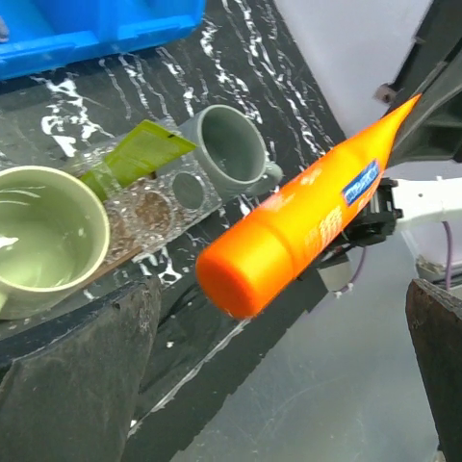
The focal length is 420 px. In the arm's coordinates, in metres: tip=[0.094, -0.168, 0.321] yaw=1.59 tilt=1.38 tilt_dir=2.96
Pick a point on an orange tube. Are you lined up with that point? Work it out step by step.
Orange tube: pixel (269, 247)
Where the gripper would land, going straight down: (23, 359)
Offset right in the image ≈ -0.014 m, after correcting for the viewing angle (in raw pixels, the point is right of the landing spot)
Offset up in the image ≈ 0.008 m
Image right, in the arm's axes = (cos(yaw), sin(yaw)) = (cos(1.59), sin(1.59)) = (-0.019, 1.000)
Image up, in the arm's axes = (-sin(yaw), cos(yaw)) = (-1.000, -0.019)
Move = offset right · image right + offset up · image up = -0.014 · (-0.019, 1.000) + 0.008 · (-1.000, -0.019) = (-0.008, -0.014) m
Target = tip + move = (0.094, -0.168) + (-0.008, -0.014) = (0.086, -0.182) m
Length of the move = √((-0.008)² + (-0.014)²) = 0.016 m
Lined up (within 0.02 m)? 0.016 < 0.02, so yes
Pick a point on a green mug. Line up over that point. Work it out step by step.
Green mug: pixel (18, 249)
Where the gripper would land, going straight down: (23, 359)
Offset right in the image ≈ -0.031 m
Offset up in the image ≈ 0.081 m
Image right, in the arm's axes = (cos(yaw), sin(yaw)) = (cos(1.59), sin(1.59)) = (-0.019, 1.000)
Image up, in the arm's axes = (-sin(yaw), cos(yaw)) = (-1.000, -0.019)
Move = offset right · image right + offset up · image up = -0.031 · (-0.019, 1.000) + 0.081 · (-1.000, -0.019) = (-0.080, -0.033) m
Target = tip + move = (0.094, -0.168) + (-0.080, -0.033) = (0.014, -0.201) m
Length of the move = √((-0.080)² + (-0.033)²) = 0.087 m
Lined up before the move (within 0.02 m)? 0.087 ≥ 0.02, so no
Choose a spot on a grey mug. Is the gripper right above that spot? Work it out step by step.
Grey mug: pixel (243, 166)
Where the gripper would land, going straight down: (23, 359)
Offset right in the image ≈ 0.157 m
Offset up in the image ≈ 0.227 m
Image right, in the arm's axes = (cos(yaw), sin(yaw)) = (cos(1.59), sin(1.59)) = (-0.019, 1.000)
Image up, in the arm's axes = (-sin(yaw), cos(yaw)) = (-1.000, -0.019)
Move = offset right · image right + offset up · image up = 0.157 · (-0.019, 1.000) + 0.227 · (-1.000, -0.019) = (-0.230, 0.153) m
Target = tip + move = (0.094, -0.168) + (-0.230, 0.153) = (-0.136, -0.015) m
Length of the move = √((-0.230)² + 0.153²) = 0.276 m
Lined up (within 0.02 m)? 0.276 ≥ 0.02, so no
